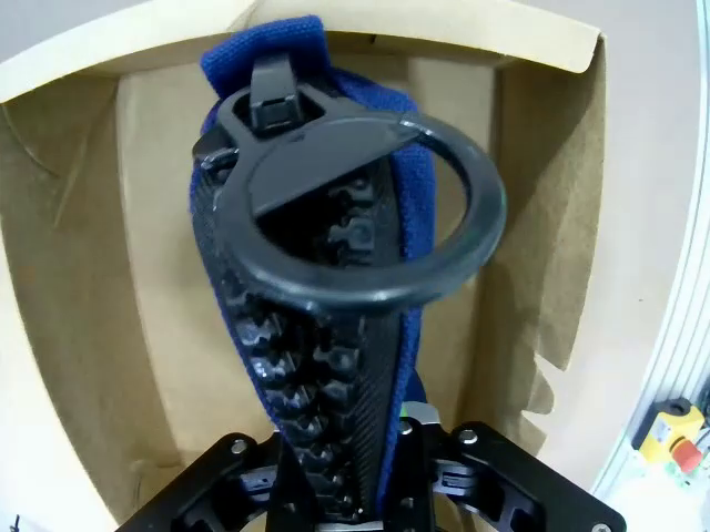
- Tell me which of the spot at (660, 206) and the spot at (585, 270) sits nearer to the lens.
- The spot at (585, 270).
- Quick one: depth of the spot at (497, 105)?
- 16.4 cm.
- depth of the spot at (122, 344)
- 17.5 cm.
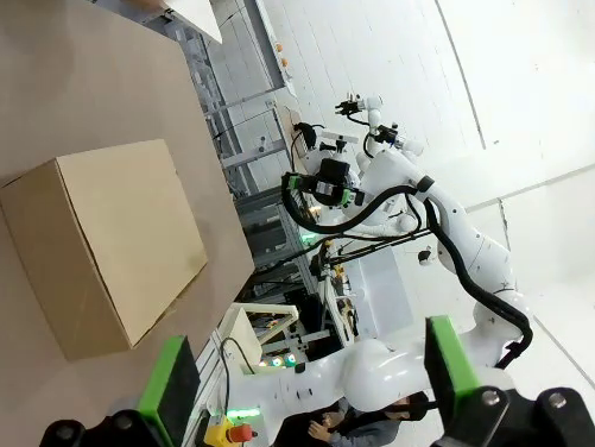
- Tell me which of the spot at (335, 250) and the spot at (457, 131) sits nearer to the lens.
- The spot at (335, 250).
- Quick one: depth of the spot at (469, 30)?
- 357.8 cm.
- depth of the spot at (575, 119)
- 356.0 cm.
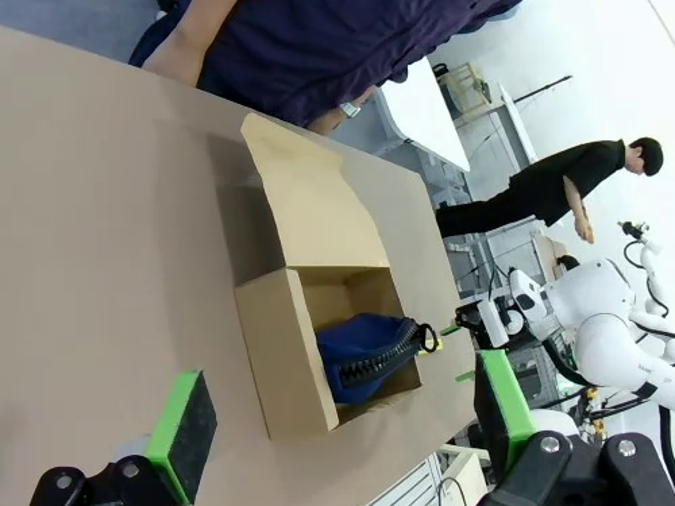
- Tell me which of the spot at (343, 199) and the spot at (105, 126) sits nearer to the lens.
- The spot at (105, 126).
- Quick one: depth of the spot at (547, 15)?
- 386.3 cm.
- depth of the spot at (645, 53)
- 332.4 cm.
